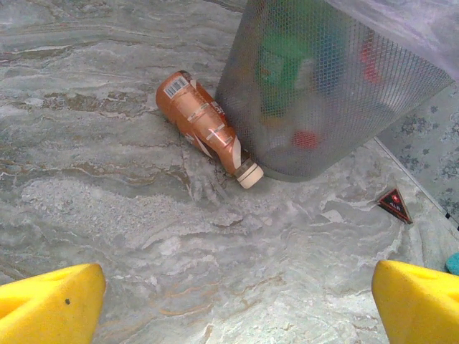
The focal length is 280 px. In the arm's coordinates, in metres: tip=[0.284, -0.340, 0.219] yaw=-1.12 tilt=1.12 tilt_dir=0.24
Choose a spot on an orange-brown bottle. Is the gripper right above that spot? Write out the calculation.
Orange-brown bottle: pixel (204, 126)
Spot straight below the gripper: (149, 337)
Error right in the picture: about 0.020 m
Error up in the picture: about 0.214 m
Picture right, in the arm's axes = (cos(yaw), sin(yaw)) = (cos(-1.12), sin(-1.12)) = (0.436, -0.900)
Picture up, in the arm's axes = (-sin(yaw), cos(yaw)) = (0.900, 0.436)
Move = error right * picture right + error up * picture up = 0.020 * (0.436, -0.900) + 0.214 * (0.900, 0.436) = (0.201, 0.075) m
Goal = tip + move = (0.284, -0.340) + (0.201, 0.075) = (0.485, -0.265) m
Length of the move = sqrt(0.201^2 + 0.075^2) = 0.215 m
Lined up (within 0.02 m)? 0.215 >= 0.02, so no
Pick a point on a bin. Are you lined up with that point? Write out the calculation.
Bin: pixel (323, 107)
Spot straight below the gripper: (149, 337)
Error right in the picture: about 0.121 m
Error up in the picture: about 0.197 m
Picture right, in the arm's axes = (cos(yaw), sin(yaw)) = (cos(-1.12), sin(-1.12)) = (0.436, -0.900)
Picture up, in the arm's axes = (-sin(yaw), cos(yaw)) = (0.900, 0.436)
Move = error right * picture right + error up * picture up = 0.121 * (0.436, -0.900) + 0.197 * (0.900, 0.436) = (0.230, -0.023) m
Goal = tip + move = (0.284, -0.340) + (0.230, -0.023) = (0.514, -0.363) m
Length of the move = sqrt(0.230^2 + (-0.023)^2) = 0.231 m
Lined up (within 0.02 m)? 0.231 >= 0.02, so no
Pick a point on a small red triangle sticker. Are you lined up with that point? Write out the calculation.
Small red triangle sticker: pixel (394, 204)
Spot straight below the gripper: (149, 337)
Error right in the picture: about 0.353 m
Error up in the picture: about 0.198 m
Picture right, in the arm's axes = (cos(yaw), sin(yaw)) = (cos(-1.12), sin(-1.12)) = (0.436, -0.900)
Picture up, in the arm's axes = (-sin(yaw), cos(yaw)) = (0.900, 0.436)
Move = error right * picture right + error up * picture up = 0.353 * (0.436, -0.900) + 0.198 * (0.900, 0.436) = (0.332, -0.231) m
Goal = tip + move = (0.284, -0.340) + (0.332, -0.231) = (0.616, -0.571) m
Length of the move = sqrt(0.332^2 + (-0.231)^2) = 0.404 m
Lined up (within 0.02 m)? 0.404 >= 0.02, so no
